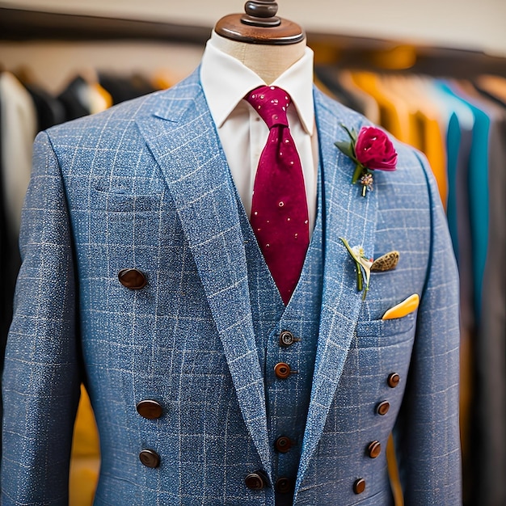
Distance, the tie knot located at (270, 104) to the mannequin located at (262, 56) in millimetres? Leave out the unit.
67
Give an estimate of the distance between the yellow pocket square located at (402, 308) and the jacket lapel located at (212, 235). [millimetres] Leave out the unit.
252
Estimate how far from the lens the yellow pocket square located at (402, 308) is. [millimetres] Leave out the unit.
1220
